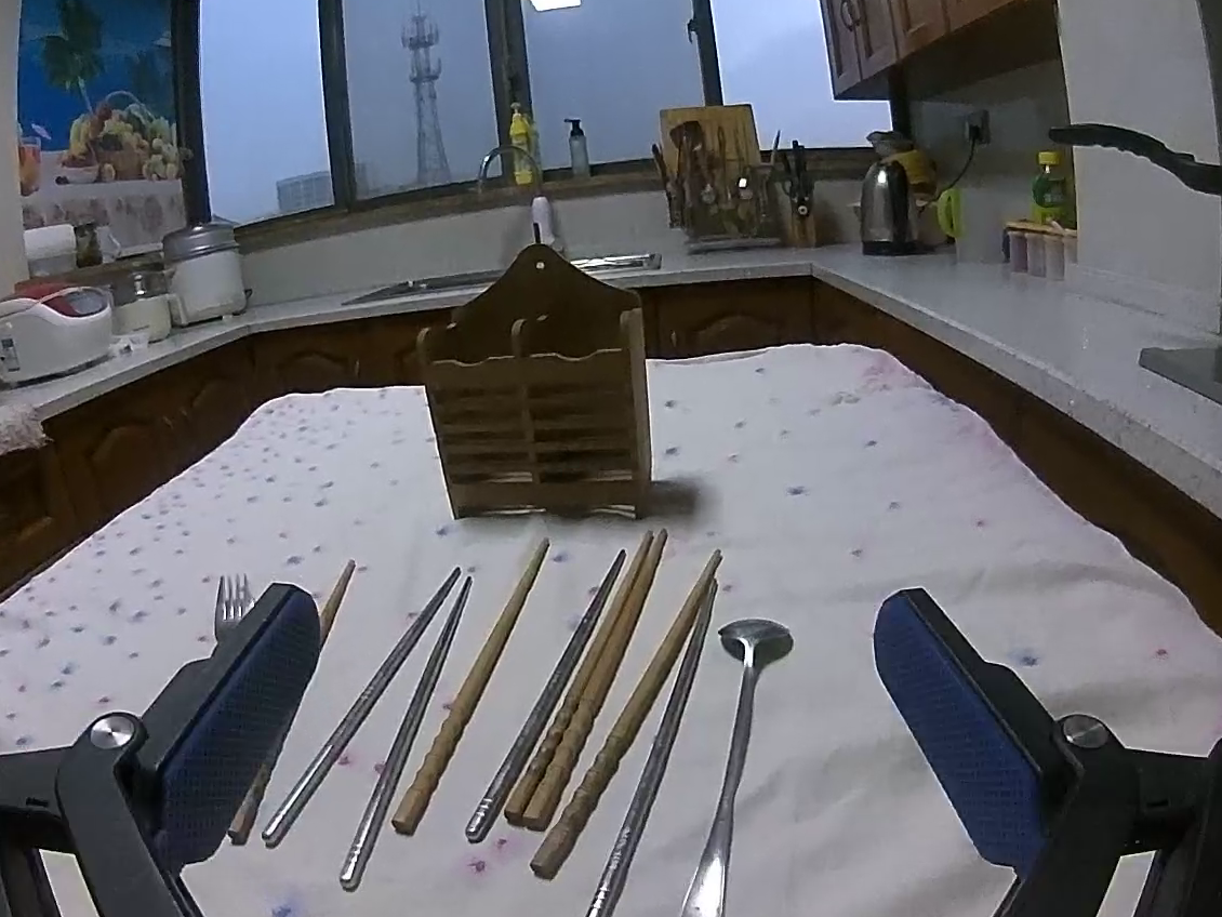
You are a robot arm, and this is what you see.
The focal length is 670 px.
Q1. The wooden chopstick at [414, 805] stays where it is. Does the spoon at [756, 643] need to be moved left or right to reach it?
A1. left

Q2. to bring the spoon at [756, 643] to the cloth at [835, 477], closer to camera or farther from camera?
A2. farther

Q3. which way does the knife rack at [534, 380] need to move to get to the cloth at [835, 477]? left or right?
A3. right

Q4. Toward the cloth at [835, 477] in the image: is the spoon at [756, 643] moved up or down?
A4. up

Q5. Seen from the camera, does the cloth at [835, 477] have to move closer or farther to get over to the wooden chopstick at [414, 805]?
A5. closer

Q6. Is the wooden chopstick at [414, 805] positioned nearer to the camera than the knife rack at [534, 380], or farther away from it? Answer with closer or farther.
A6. closer

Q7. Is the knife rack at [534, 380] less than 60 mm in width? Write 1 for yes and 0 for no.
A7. 0

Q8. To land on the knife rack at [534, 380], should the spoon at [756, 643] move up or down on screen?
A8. up

